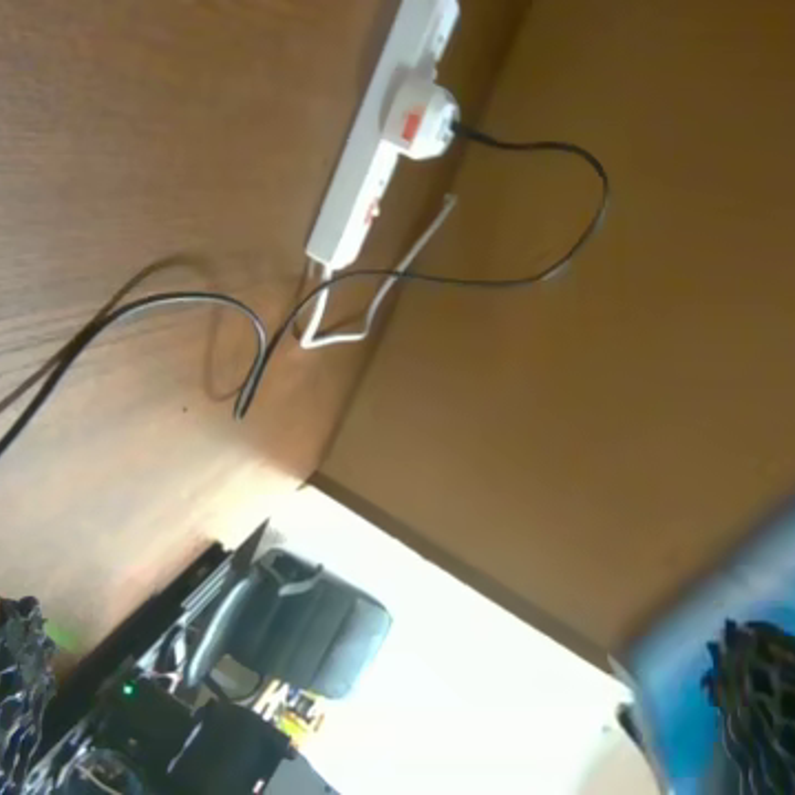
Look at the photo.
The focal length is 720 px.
Give me the fingertip distance to the charger at (20, 409). (in cm) 28.0
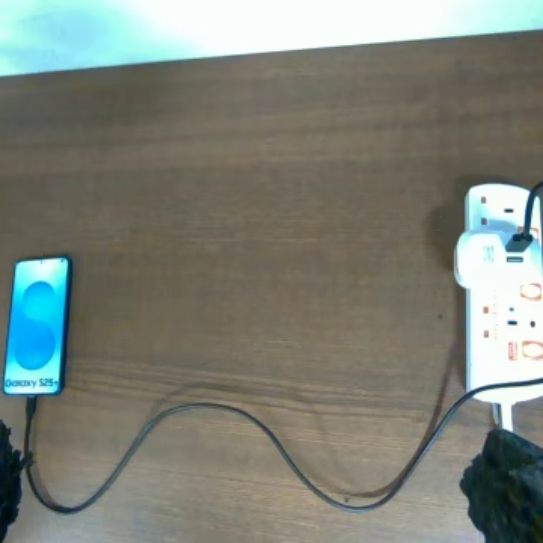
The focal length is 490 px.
Give me the fingertip distance to the socket at (507, 294). (in cm) 42.9
